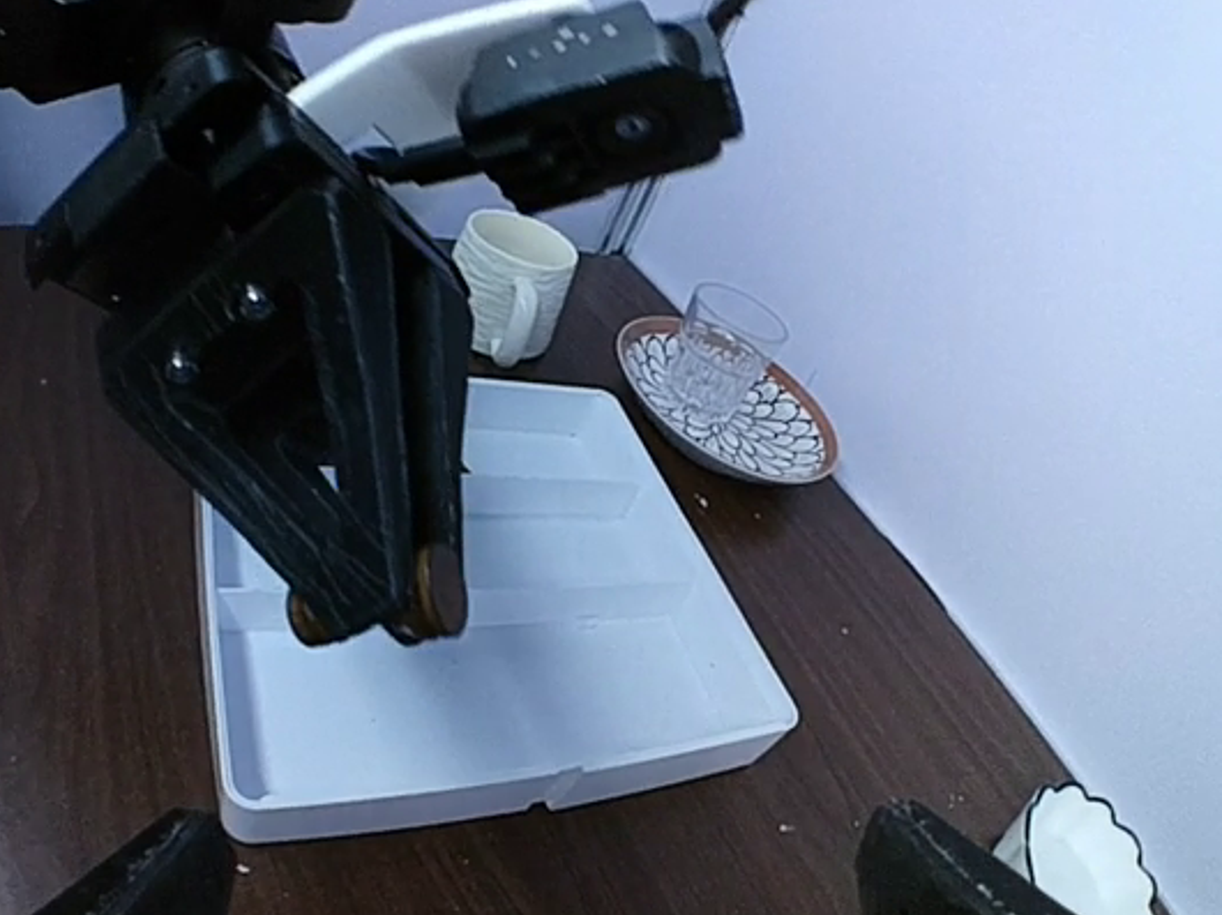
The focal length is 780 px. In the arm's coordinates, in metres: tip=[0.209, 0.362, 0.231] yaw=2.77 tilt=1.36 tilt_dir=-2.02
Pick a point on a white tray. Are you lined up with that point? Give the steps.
White tray: pixel (607, 671)
Going straight down, the gripper lands: below the picture
Offset right in the picture: about 0.113 m
Offset up in the picture: about 0.211 m
Picture right, in the arm's axes = (cos(yaw), sin(yaw)) = (cos(2.77), sin(2.77)) = (-0.932, 0.363)
Picture up, in the arm's axes = (-sin(yaw), cos(yaw)) = (-0.363, -0.932)
Move = offset right * picture right + offset up * picture up = 0.113 * (-0.932, 0.363) + 0.211 * (-0.363, -0.932) = (-0.182, -0.156) m
Goal = tip + move = (0.209, 0.362) + (-0.182, -0.156) = (0.027, 0.206) m
Distance to move = sqrt((-0.182)^2 + (-0.156)^2) = 0.240 m
Lined up (within 0.02 m)? 0.240 >= 0.02, so no
